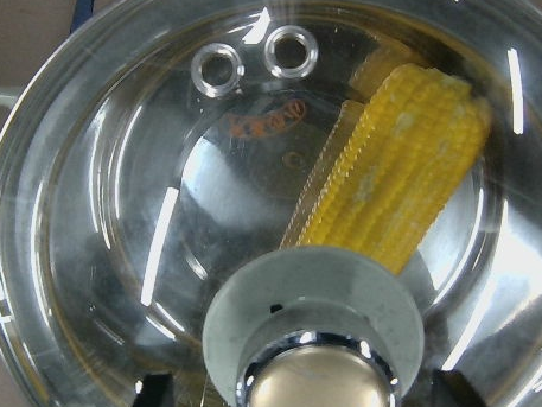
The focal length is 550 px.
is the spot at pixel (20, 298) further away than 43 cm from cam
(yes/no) No
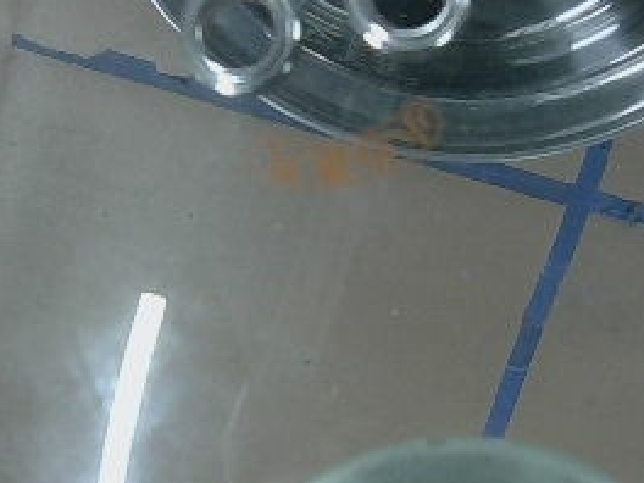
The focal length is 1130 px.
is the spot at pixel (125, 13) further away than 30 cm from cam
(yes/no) Yes
